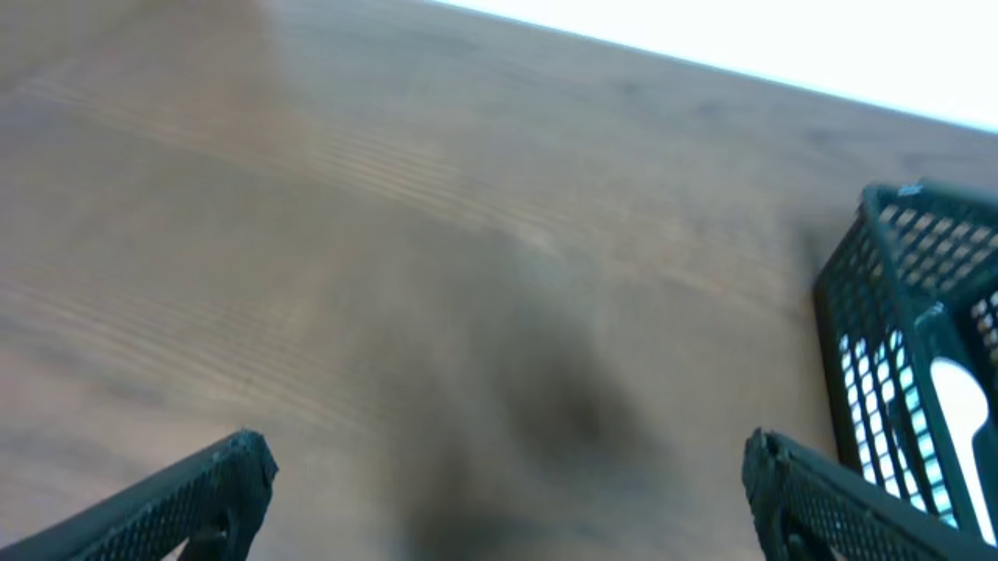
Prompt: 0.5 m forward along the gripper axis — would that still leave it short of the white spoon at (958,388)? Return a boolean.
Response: false

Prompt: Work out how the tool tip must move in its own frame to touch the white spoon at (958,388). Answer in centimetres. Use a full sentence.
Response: In the end effector's own frame, reaching the white spoon at (958,388) takes a move of 30.3 cm to the right, 13.9 cm down and 19.8 cm forward.

